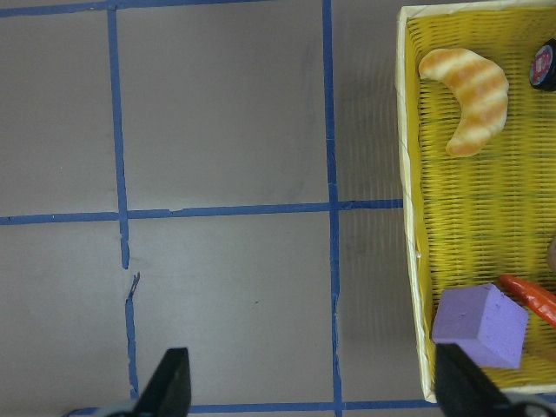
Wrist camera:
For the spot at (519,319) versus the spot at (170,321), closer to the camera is the spot at (519,319).
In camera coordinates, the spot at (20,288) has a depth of 48 cm.
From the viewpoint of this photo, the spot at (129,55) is 46 cm away.
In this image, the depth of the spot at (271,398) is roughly 48 cm.
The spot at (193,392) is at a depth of 48 cm.
